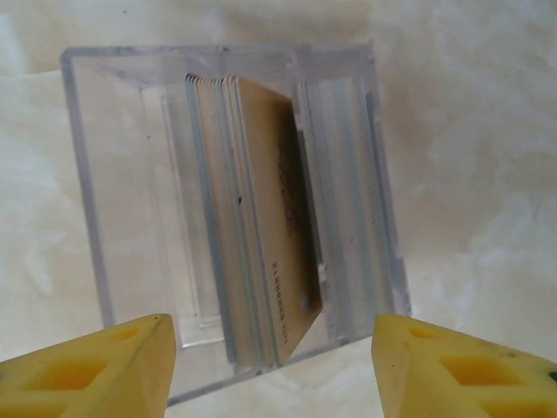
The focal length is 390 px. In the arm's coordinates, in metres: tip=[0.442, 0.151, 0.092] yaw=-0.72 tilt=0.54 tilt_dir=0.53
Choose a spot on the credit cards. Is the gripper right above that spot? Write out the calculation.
Credit cards: pixel (257, 232)
Spot straight below the gripper: (263, 314)
Error right in the image ≈ -0.002 m
Error up in the image ≈ 0.024 m
Image right, in the arm's axes = (cos(yaw), sin(yaw)) = (cos(-0.72), sin(-0.72)) = (0.752, -0.659)
Image up, in the arm's axes = (-sin(yaw), cos(yaw)) = (0.659, 0.752)
Move = error right × image right + error up × image up = -0.002 × (0.752, -0.659) + 0.024 × (0.659, 0.752) = (0.014, 0.019) m
New position = tip + move = (0.442, 0.151) + (0.014, 0.019) = (0.456, 0.170) m
Length of the move = √(0.014² + 0.019²) = 0.024 m
Lined up (within 0.02 m)? 0.024 ≥ 0.02, so no
